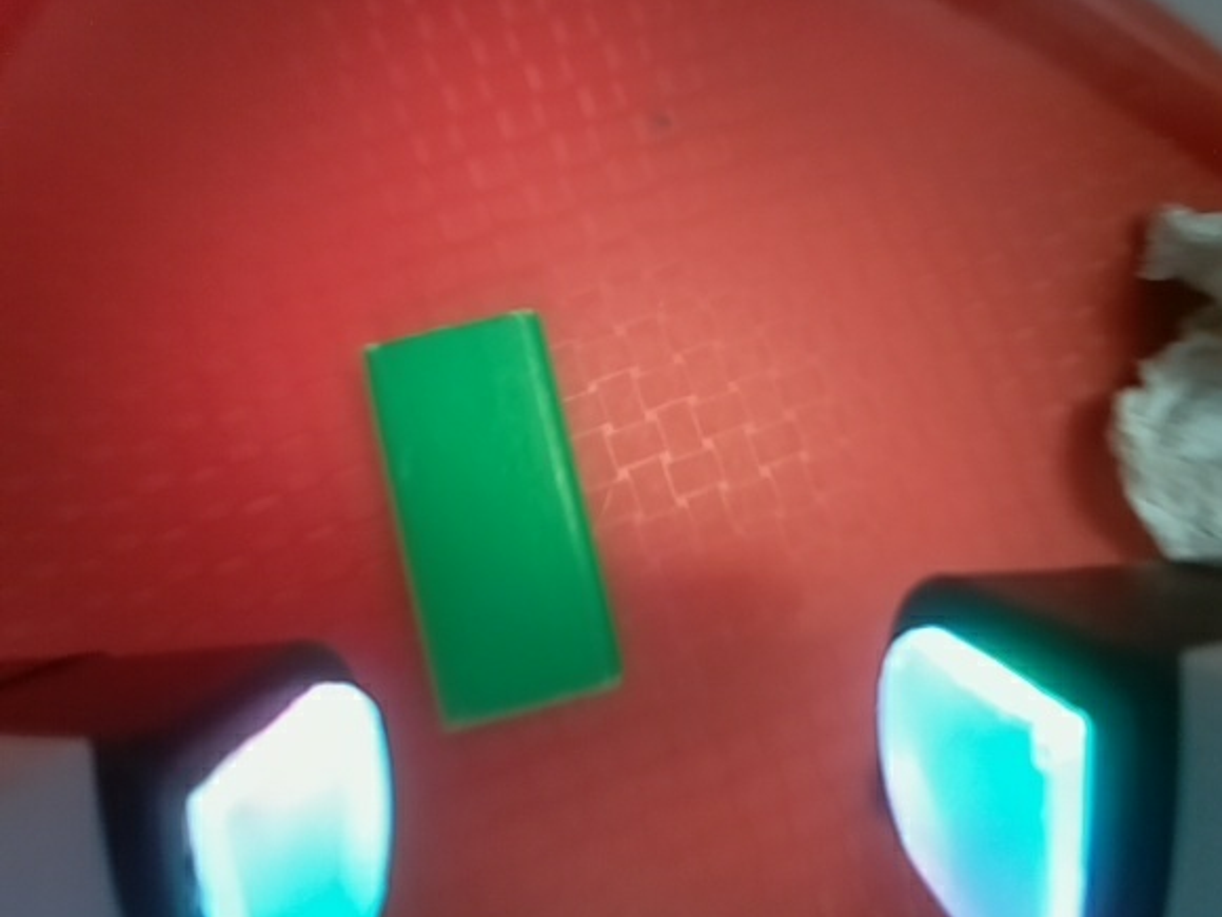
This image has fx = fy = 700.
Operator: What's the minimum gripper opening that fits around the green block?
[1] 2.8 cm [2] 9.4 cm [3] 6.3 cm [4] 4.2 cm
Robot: [1]
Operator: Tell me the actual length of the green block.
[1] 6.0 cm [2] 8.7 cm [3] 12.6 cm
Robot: [1]
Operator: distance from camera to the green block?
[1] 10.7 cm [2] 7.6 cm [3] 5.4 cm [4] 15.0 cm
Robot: [1]
